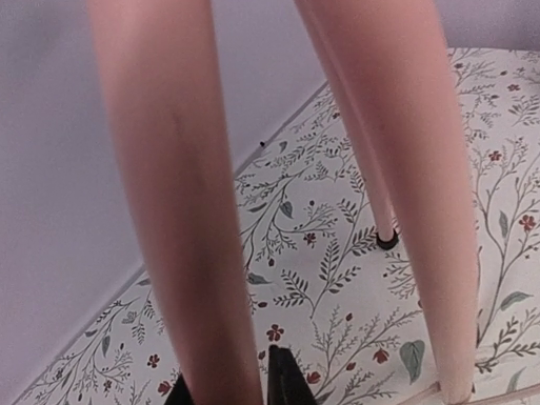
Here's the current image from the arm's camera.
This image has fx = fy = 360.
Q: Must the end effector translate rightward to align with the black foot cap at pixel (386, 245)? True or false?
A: True
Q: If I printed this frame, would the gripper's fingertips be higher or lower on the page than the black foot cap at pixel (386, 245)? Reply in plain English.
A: In the frame, the gripper's fingertips appear lower than the black foot cap at pixel (386, 245).
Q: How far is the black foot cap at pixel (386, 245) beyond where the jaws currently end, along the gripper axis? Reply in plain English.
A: Projected onto the approach axis, the distance from the fingertips to the black foot cap at pixel (386, 245) comes to 0.188 meters.
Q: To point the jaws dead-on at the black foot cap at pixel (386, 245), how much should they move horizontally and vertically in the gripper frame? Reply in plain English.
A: In the gripper's own frame, pointing the fingers straight at the black foot cap at pixel (386, 245) calls for a shift of 0.132 meters to the right and 0.095 meters down.
